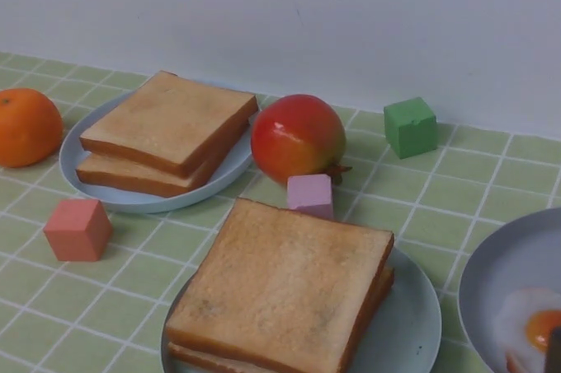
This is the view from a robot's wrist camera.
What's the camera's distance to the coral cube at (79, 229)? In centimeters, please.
Maybe 57.6 cm.
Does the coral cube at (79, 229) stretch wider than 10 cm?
nope
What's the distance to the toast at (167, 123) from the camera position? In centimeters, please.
I'd say 66.5 cm.
